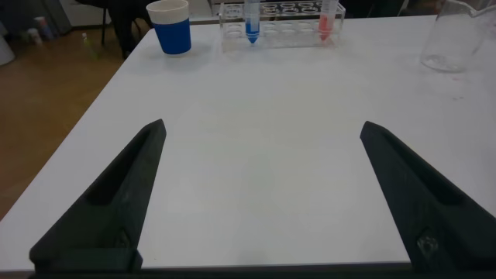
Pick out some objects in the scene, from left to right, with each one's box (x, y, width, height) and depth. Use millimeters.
1. blue and white cup: [146, 0, 45, 55], 445 mm
2. tube with blue liquid: [244, 0, 16, 43], 482 mm
3. tube with red liquid: [319, 0, 20, 41], 489 mm
4. glass beaker: [420, 0, 76, 72], 372 mm

